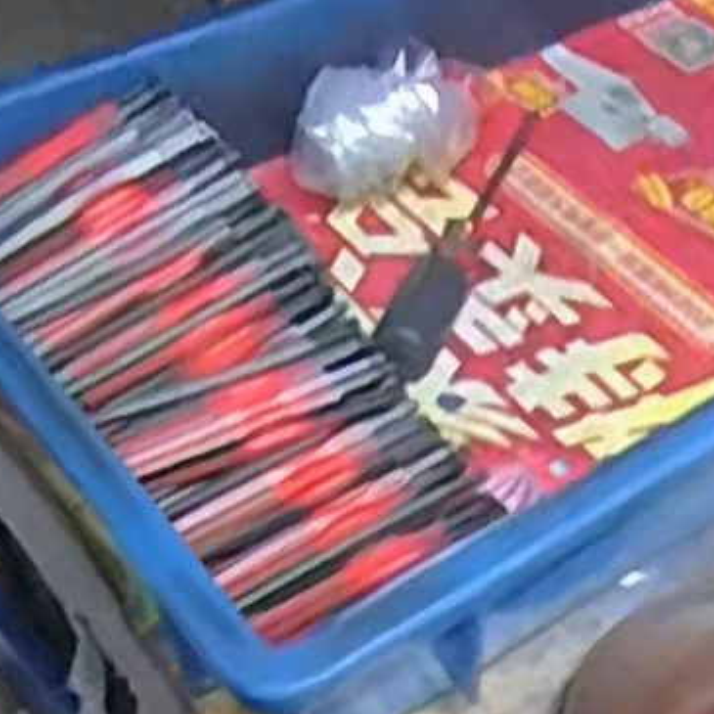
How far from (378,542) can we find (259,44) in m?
0.212

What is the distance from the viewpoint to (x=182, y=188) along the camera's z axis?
0.497 m

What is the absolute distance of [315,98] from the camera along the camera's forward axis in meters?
0.566

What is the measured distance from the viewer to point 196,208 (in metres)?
0.492

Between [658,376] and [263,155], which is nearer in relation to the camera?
[658,376]

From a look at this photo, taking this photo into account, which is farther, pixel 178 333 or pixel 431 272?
pixel 431 272

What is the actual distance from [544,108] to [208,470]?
25.7cm

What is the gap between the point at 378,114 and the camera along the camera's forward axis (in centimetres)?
54.0

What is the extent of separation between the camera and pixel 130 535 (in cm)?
43.0

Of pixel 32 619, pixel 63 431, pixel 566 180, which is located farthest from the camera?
pixel 32 619

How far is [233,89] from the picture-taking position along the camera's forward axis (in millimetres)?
552

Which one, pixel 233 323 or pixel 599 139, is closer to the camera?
pixel 233 323

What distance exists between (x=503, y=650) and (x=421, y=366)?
0.118 m

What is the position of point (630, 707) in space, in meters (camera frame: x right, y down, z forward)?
(0.081, 0.104, 0.396)

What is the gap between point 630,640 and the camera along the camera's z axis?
41.1cm

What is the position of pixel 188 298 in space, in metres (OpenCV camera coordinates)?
(-0.056, -0.019, 0.476)

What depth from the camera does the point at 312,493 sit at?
17.70 inches

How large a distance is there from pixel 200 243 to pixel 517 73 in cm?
21.7

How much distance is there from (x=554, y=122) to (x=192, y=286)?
0.696 feet

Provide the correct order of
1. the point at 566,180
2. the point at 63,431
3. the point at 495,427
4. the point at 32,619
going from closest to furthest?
the point at 63,431 → the point at 495,427 → the point at 566,180 → the point at 32,619

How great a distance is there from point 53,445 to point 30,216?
0.099 meters

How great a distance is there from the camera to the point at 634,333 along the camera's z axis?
514mm

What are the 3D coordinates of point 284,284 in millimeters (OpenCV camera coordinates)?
(-24, -24, 479)
